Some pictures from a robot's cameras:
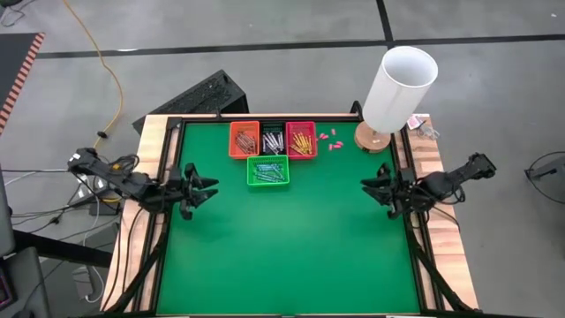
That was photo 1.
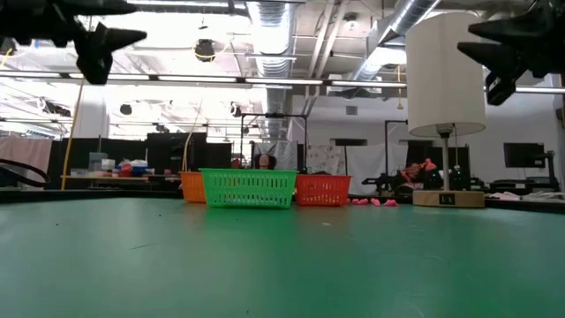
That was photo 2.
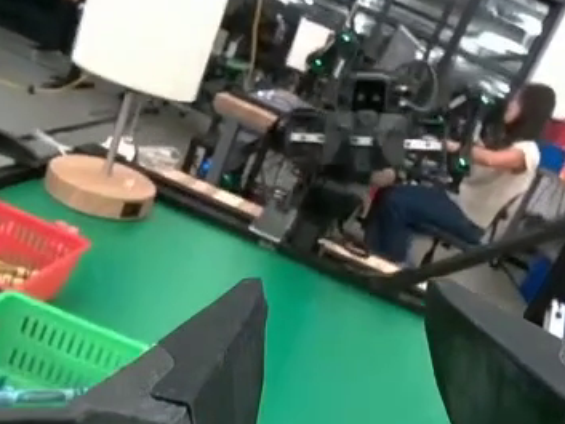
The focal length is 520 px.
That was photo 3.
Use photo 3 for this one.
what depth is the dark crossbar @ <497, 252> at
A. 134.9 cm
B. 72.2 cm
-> B
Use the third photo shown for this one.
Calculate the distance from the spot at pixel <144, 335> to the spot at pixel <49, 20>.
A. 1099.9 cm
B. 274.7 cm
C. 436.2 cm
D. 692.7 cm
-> C
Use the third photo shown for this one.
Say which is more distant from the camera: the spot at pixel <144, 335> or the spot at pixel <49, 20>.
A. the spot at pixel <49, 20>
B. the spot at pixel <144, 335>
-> A
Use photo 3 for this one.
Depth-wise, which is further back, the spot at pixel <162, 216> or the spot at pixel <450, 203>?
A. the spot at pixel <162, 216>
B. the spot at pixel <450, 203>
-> B
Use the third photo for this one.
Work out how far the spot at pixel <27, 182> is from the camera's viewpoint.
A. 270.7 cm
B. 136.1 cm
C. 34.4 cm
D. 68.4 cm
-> D
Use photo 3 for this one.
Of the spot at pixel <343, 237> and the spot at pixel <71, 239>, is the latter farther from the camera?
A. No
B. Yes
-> A
